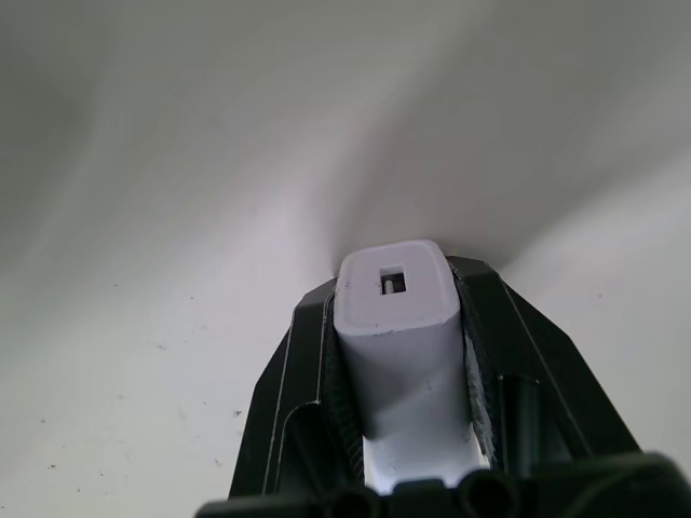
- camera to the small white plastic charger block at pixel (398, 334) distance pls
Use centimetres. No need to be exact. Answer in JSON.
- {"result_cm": 7}
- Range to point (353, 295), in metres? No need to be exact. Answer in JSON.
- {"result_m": 0.08}
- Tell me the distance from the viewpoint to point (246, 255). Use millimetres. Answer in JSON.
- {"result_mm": 100}
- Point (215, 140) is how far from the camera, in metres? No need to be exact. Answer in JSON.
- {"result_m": 0.09}
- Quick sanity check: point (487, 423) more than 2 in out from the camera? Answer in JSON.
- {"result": true}
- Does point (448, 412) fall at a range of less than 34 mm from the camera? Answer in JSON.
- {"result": false}
